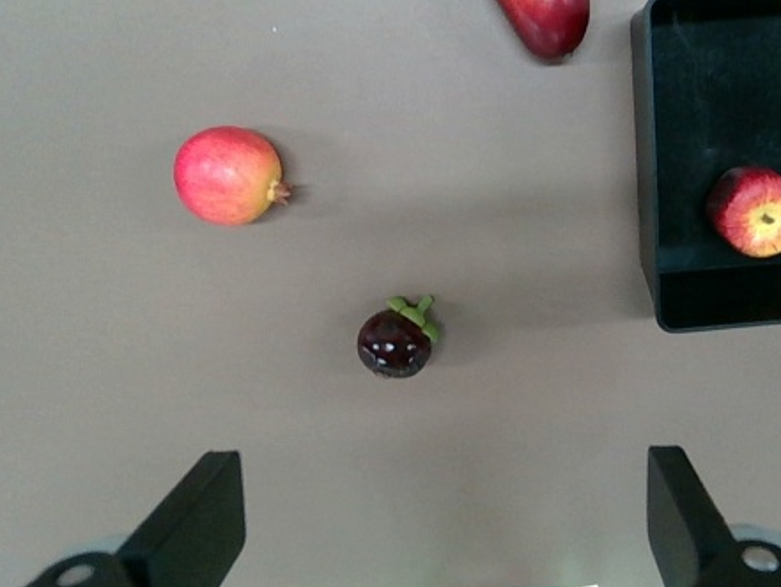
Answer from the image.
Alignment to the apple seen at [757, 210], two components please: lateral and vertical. 21.0 centimetres right; 2.7 centimetres up
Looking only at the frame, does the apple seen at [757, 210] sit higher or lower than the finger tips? higher
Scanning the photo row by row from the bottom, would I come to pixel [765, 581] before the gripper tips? yes
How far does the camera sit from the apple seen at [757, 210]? 52.0 centimetres
